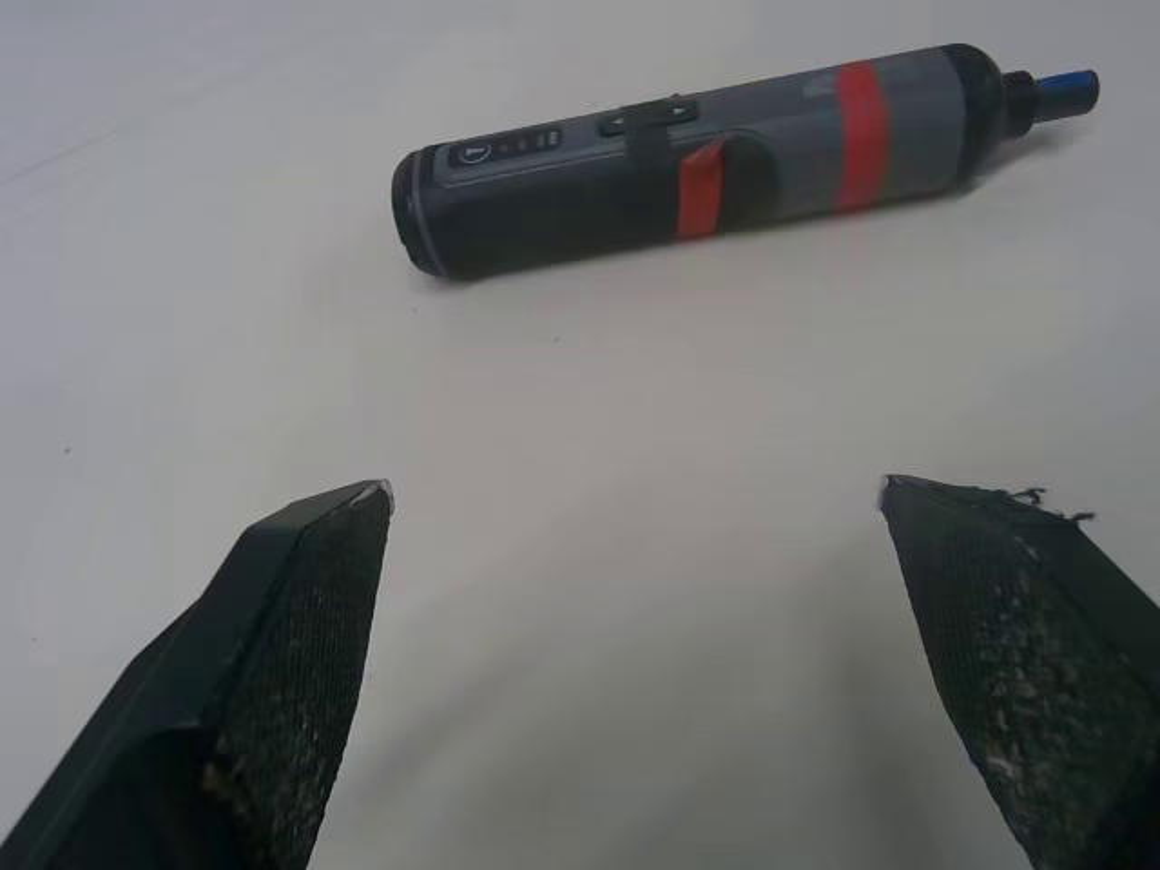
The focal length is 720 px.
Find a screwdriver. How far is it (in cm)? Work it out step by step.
Pixel: (724, 153)
Opposite edges: (395, 221), (1099, 90)
Apparent size = √((1099 - 395)² + (221 - 90)²) = 716 px
Actual size ≈ 17.0 cm
Distance from the camera = focal length × actual size / apparent size = 720 × 17.0 / 716 = 17.1 cm
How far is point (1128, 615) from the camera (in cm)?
6.2
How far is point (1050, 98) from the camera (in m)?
0.16
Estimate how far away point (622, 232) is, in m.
0.18
